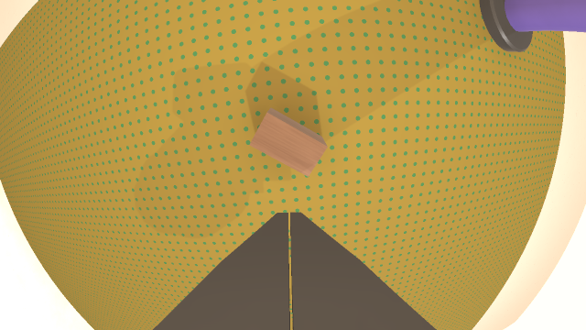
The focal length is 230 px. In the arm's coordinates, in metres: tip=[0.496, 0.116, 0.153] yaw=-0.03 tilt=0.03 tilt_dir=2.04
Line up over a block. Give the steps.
Block: pixel (288, 142)
Spot straight below the gripper: (290, 148)
Gap right in the picture ≈ -0.001 m
Gap up in the picture ≈ 0.004 m
Picture right, in the arm's axes = (cos(yaw), sin(yaw)) = (cos(-0.03), sin(-0.03)) = (1.000, -0.030)
Picture up, in the arm's axes = (-sin(yaw), cos(yaw)) = (0.030, 1.000)
Move = gap right × picture right + gap up × picture up = -0.001 × (1.000, -0.030) + 0.004 × (0.030, 1.000) = (-0.001, 0.004) m
Goal = tip + move = (0.496, 0.116) + (-0.001, 0.004) = (0.495, 0.120) m
Length of the move = √((-0.001)² + 0.004²) = 0.004 m
Already lined up (within 0.02 m)? 0.004 < 0.02, so yes
